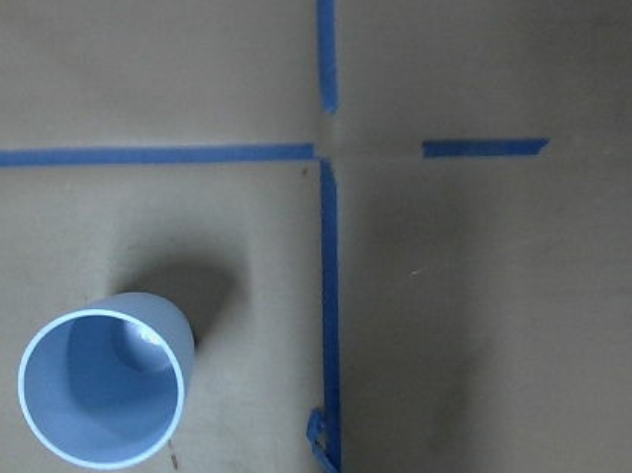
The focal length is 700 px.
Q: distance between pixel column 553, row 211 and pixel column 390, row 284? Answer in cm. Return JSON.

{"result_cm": 10.7}

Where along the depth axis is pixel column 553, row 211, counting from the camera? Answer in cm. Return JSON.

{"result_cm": 42.4}

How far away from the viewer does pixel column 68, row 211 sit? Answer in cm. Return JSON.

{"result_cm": 42.0}

